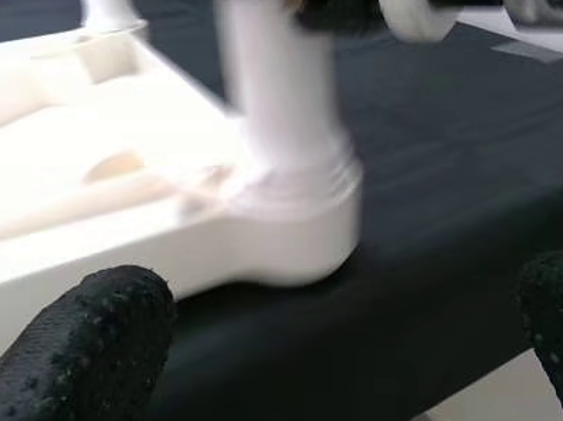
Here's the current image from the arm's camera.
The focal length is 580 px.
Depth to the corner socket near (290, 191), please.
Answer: 23.5cm.
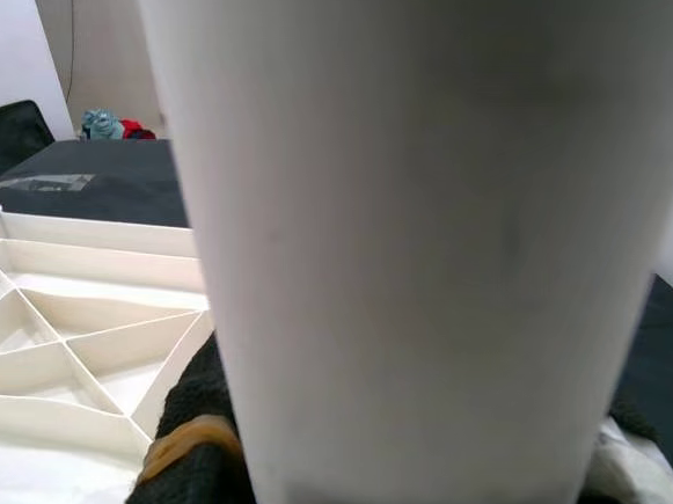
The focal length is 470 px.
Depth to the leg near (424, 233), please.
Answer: 4.6cm.
